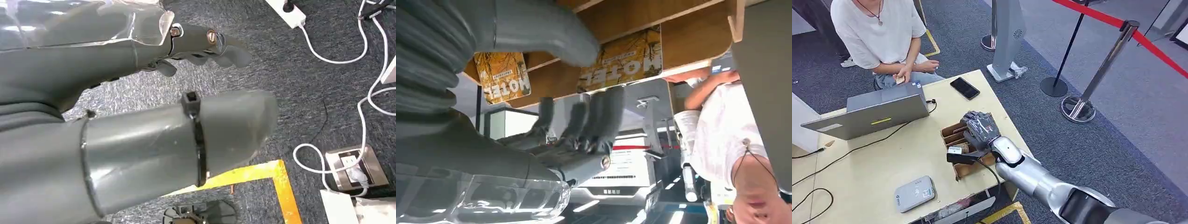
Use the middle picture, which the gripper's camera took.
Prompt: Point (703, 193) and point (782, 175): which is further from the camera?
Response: point (703, 193)

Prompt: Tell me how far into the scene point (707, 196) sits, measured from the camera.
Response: 1.64 m

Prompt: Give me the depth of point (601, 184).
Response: 6.91 m

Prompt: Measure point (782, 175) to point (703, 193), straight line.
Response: 1.78 m

